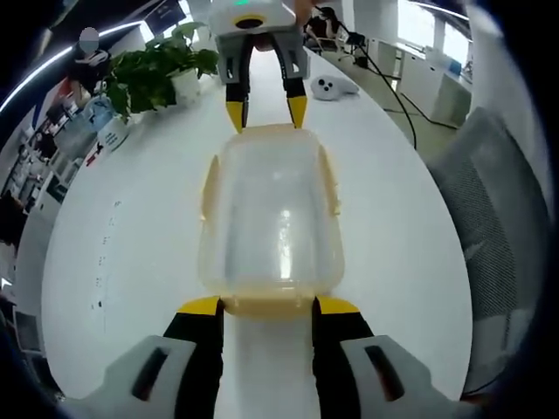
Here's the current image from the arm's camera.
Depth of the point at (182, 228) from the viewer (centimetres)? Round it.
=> 23 centimetres
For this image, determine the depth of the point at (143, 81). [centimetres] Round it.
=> 29 centimetres
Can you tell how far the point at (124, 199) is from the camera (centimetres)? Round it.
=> 29 centimetres
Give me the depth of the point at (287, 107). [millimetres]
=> 354 millimetres
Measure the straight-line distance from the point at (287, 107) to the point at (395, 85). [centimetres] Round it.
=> 319 centimetres
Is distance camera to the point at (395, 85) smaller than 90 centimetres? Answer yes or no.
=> no
